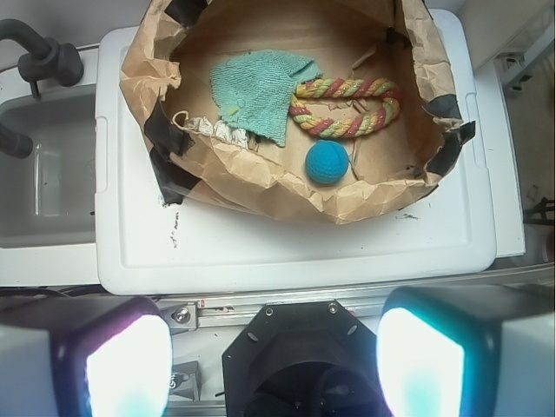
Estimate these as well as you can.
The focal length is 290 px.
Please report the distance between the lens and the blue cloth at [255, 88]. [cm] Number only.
28.4

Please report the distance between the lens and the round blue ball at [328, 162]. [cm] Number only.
26.4

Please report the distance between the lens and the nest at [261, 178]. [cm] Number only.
18.6

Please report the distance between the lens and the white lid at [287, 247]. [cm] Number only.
28.2

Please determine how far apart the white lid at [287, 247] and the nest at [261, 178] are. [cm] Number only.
11.4

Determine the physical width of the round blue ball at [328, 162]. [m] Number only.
0.040

